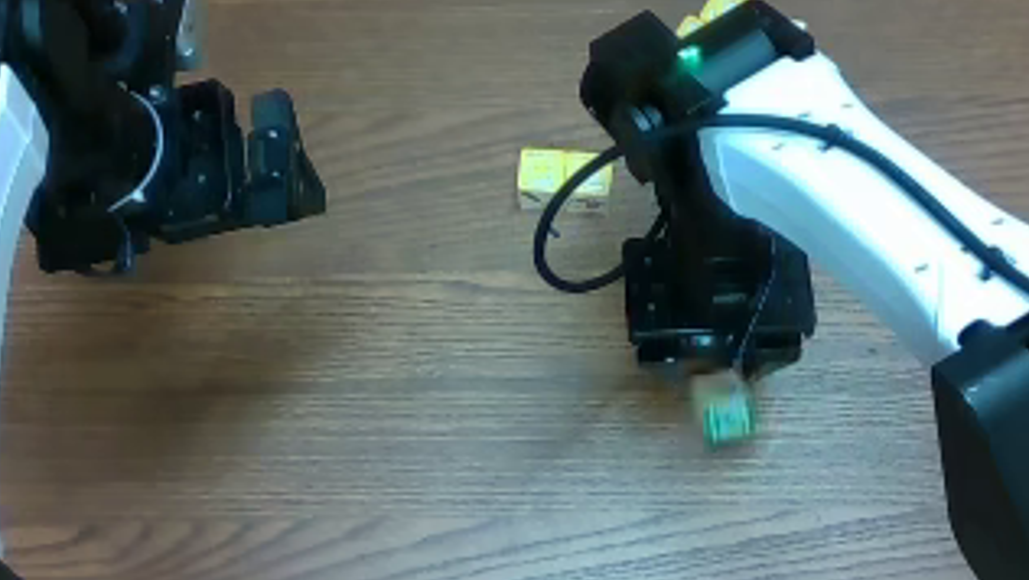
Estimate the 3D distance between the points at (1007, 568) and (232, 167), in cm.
37.9
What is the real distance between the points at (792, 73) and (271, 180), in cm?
24.7
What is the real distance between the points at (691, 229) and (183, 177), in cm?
24.7
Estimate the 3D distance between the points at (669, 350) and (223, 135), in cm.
27.6
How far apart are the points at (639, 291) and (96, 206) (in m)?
0.294
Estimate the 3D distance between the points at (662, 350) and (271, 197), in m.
0.242
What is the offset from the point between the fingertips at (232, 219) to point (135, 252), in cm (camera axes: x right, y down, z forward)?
-5.0, 1.8, -1.0
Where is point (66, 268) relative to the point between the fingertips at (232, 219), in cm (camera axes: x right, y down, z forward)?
-7.1, 2.8, -6.0
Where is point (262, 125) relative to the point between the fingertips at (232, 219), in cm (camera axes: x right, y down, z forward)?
3.0, -4.0, -8.4
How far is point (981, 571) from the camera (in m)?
0.570
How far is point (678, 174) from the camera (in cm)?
68.1
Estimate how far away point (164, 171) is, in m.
0.681
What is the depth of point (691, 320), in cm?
79.8
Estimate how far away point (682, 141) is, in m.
0.665
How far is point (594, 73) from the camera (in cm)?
77.4
